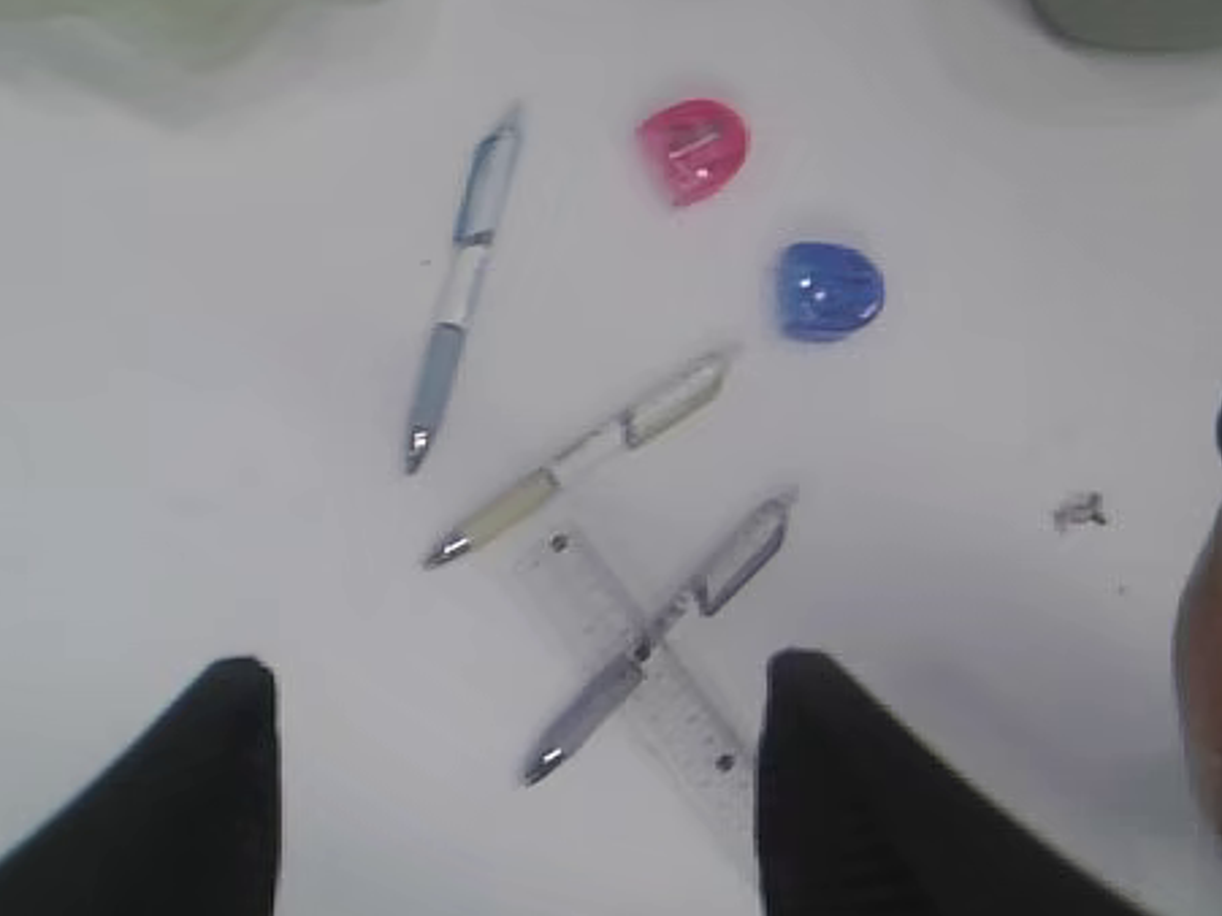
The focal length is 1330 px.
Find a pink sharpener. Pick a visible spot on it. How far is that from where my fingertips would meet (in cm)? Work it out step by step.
Where the fingertips would meet: pixel (522, 751), depth ≈ 12.0 cm
Pink sharpener: pixel (697, 139), depth ≈ 51.6 cm
Ahead = object depth - fingertip depth = 51.6 - 12.0 = 39.6 cm
Right of the fingertips ≈ 7.5 cm
Down from the fingertips ≈ -13.3 cm
Distance = √(ahead² + right² + down²) = √(39.6² + 7.5² + (-13.3)²) = 42.4 cm
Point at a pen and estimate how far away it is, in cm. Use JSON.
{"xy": [499, 153], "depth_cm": 50.4}
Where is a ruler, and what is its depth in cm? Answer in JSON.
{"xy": [564, 578], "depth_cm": 47.8}
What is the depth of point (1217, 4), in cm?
52.7
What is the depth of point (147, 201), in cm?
47.9
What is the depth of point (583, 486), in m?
0.489
